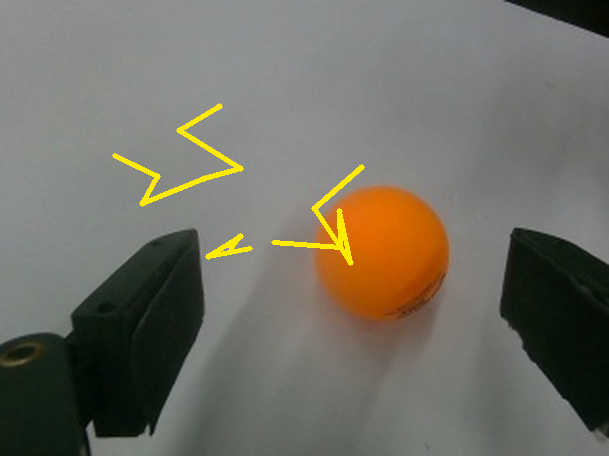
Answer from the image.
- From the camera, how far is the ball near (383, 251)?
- 11.0 cm
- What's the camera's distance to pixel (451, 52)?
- 24.0 cm
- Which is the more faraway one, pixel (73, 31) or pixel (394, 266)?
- pixel (73, 31)
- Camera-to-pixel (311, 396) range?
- 12.1 cm
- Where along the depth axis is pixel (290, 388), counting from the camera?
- 12.2 cm
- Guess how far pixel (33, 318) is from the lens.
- 12.5 cm
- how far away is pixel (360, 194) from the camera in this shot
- 12.0 cm
